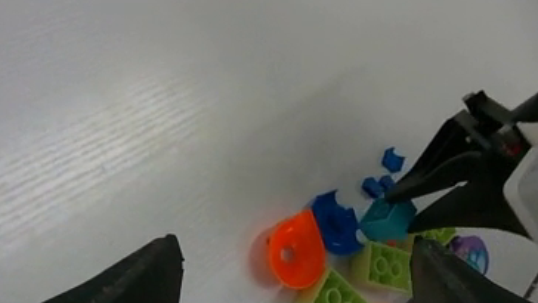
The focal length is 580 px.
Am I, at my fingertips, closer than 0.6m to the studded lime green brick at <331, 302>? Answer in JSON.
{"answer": true}
